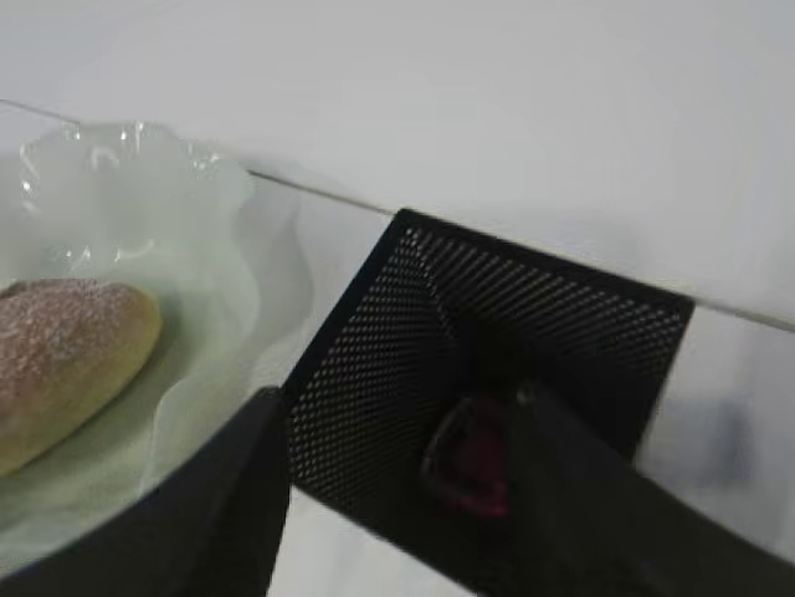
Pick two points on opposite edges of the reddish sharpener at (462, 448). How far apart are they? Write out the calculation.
Real size ≈ 3.6 cm
Opposite edges: (462, 399), (462, 508)
Size in pixels = 508 − 399 = 109 px
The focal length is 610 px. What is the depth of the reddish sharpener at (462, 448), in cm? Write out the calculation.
Depth = focal length × real size ÷ size in pixels = 610 × 3.6 ÷ 109 = 20.1 cm
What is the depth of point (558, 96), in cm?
31.3
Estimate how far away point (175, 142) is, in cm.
29.1
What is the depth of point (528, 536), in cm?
10.6
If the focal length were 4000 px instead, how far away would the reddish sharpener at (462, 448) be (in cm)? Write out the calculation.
Depth = focal length × real size ÷ size in pixels = 4000 × 3.6 ÷ 109 = 132.1 cm
